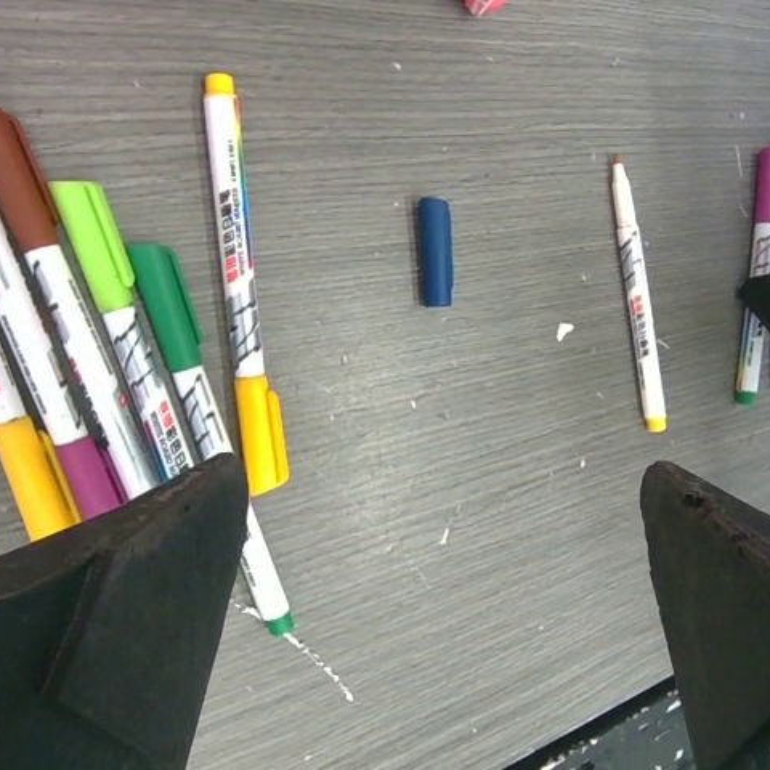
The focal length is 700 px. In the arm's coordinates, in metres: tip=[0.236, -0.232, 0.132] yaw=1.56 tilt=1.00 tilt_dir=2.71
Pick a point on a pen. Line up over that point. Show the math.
Pen: at (257, 400)
Spot straight below the gripper: (282, 441)
Offset right in the picture ~ -0.009 m
Offset up in the picture ~ 0.015 m
Picture right, in the arm's axes = (cos(yaw), sin(yaw)) = (cos(1.56), sin(1.56)) = (0.011, 1.000)
Picture up, in the arm's axes = (-sin(yaw), cos(yaw)) = (-1.000, 0.011)
Move = offset right * picture right + offset up * picture up = -0.009 * (0.011, 1.000) + 0.015 * (-1.000, 0.011) = (-0.015, -0.009) m
New position = tip + move = (0.236, -0.232) + (-0.015, -0.009) = (0.221, -0.241) m
Length of the move = sqrt((-0.015)**2 + (-0.009)**2) = 0.017 m
Already lined up (within 0.02 m)? 0.017 < 0.02, so yes
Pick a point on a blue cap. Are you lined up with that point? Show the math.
Blue cap: at (432, 209)
Spot straight below the gripper: (282, 441)
Offset right in the picture ~ 0.057 m
Offset up in the picture ~ 0.087 m
Picture right, in the arm's axes = (cos(yaw), sin(yaw)) = (cos(1.56), sin(1.56)) = (0.011, 1.000)
Picture up, in the arm's axes = (-sin(yaw), cos(yaw)) = (-1.000, 0.011)
Move = offset right * picture right + offset up * picture up = 0.057 * (0.011, 1.000) + 0.087 * (-1.000, 0.011) = (-0.086, 0.058) m
New position = tip + move = (0.236, -0.232) + (-0.086, 0.058) = (0.150, -0.174) m
Length of the move = sqrt((-0.086)**2 + 0.058**2) = 0.104 m
Lined up (within 0.02 m)? 0.104 >= 0.02, so no
